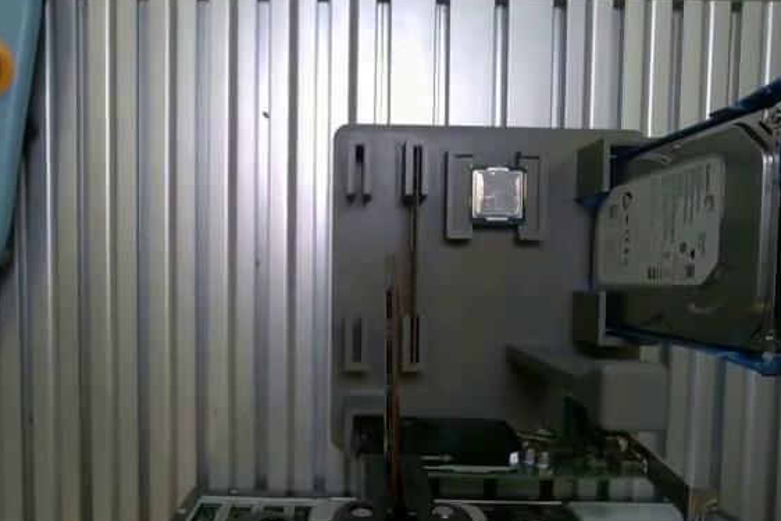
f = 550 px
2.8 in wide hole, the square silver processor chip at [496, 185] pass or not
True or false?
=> true
